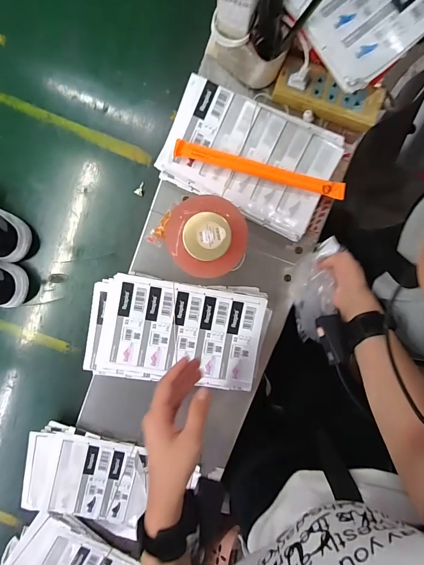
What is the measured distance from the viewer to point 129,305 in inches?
20.36

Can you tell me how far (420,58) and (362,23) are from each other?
3.302 ft

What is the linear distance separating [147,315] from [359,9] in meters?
0.484

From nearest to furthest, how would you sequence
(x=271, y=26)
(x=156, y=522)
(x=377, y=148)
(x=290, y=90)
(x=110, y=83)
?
1. (x=156, y=522)
2. (x=271, y=26)
3. (x=290, y=90)
4. (x=110, y=83)
5. (x=377, y=148)

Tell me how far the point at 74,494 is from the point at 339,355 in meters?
0.500

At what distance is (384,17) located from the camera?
1.303ft

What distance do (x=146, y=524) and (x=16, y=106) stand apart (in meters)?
0.611

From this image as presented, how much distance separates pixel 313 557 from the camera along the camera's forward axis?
239mm

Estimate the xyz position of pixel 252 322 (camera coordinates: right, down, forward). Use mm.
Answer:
(64, 63, 523)

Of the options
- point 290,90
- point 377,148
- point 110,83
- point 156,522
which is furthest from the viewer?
point 377,148

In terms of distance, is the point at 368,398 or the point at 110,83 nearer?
the point at 368,398

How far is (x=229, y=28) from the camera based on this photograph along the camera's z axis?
16.30 inches

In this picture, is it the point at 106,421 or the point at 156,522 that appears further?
the point at 106,421

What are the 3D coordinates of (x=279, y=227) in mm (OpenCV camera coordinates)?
(103, -85, 510)

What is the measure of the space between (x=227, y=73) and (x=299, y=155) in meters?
0.165

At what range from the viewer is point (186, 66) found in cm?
53.9

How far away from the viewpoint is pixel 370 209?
1.182 metres

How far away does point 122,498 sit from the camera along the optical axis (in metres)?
0.567

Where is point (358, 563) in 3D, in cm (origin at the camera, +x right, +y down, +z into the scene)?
(9.6, 18.5, 21.8)

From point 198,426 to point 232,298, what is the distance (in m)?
0.212

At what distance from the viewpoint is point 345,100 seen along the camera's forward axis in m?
0.481

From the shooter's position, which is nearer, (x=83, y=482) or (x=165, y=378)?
(x=165, y=378)

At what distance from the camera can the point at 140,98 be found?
0.536m
